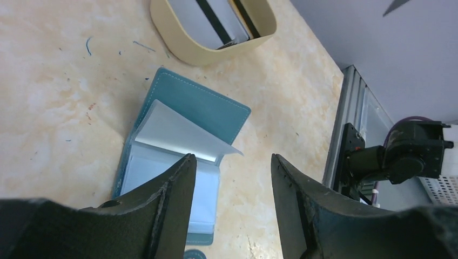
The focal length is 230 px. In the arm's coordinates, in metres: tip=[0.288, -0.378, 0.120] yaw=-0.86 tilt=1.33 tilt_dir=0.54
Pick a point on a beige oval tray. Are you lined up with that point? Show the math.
Beige oval tray: pixel (179, 41)
Where the gripper would land, going straight down: (171, 184)
Offset right in the image: about -0.021 m, ignoring height (the point only appears right of the landing spot because of the viewpoint)
Offset up in the image: about 0.146 m
Image right, in the arm's axes = (cos(yaw), sin(yaw)) = (cos(-0.86), sin(-0.86)) = (0.652, -0.758)
Image up, in the arm's axes = (-sin(yaw), cos(yaw)) = (0.758, 0.652)
Move = offset right * image right + offset up * image up = -0.021 * (0.652, -0.758) + 0.146 * (0.758, 0.652) = (0.097, 0.111) m
New position = tip + move = (0.288, -0.378) + (0.097, 0.111) = (0.385, -0.267) m
Distance to move = sqrt(0.097^2 + 0.111^2) = 0.147 m
Lined up (within 0.02 m)? 0.147 >= 0.02, so no
